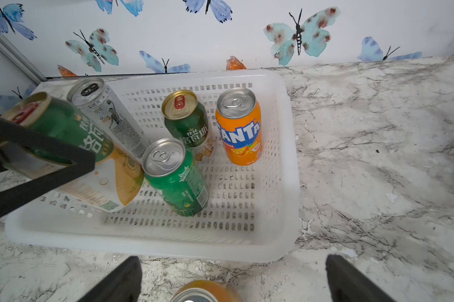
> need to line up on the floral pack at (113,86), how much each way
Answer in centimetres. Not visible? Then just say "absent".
absent
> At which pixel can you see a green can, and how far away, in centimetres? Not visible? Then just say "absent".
(176,178), 22.1 centimeters
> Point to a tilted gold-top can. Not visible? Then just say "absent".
(72,138)
